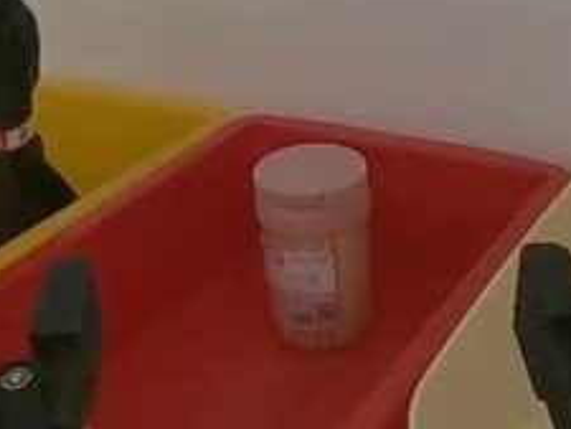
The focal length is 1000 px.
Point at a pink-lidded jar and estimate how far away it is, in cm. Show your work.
Location: (310, 191)
Endpoints: (311, 145), (315, 346)
Span in pixels = √((315 − 311)² + (346 − 145)²) = 201 px
Real span ≈ 8.9 cm
Distance from the camera = focal length × real span ÷ span in pixels = 1000 × 8.9 ÷ 201 = 44.3 cm
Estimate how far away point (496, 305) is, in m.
0.351
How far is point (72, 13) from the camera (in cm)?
62.2
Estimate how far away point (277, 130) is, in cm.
52.1
